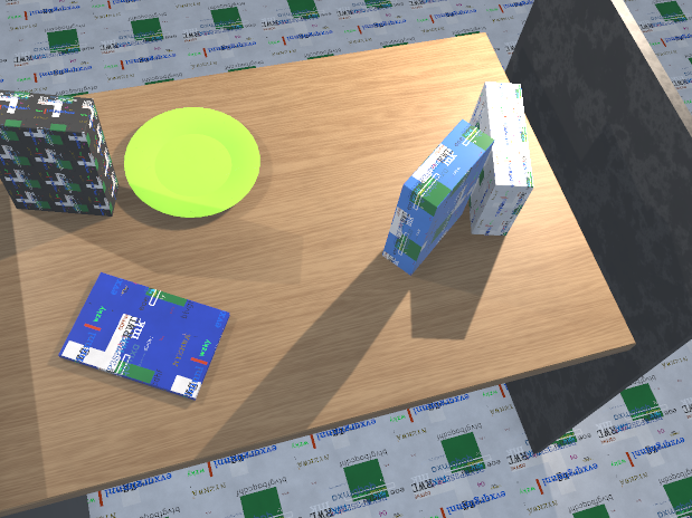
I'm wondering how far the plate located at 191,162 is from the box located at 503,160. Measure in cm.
roughly 50.7 centimeters
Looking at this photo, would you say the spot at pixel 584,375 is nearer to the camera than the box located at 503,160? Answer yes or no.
No.
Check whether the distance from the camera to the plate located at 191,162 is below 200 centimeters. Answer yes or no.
Yes.
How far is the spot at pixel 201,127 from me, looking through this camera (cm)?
130.2 centimeters.
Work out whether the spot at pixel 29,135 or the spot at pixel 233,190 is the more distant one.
The spot at pixel 233,190.
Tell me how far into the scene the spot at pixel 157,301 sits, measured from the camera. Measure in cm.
114.4 centimeters or so.
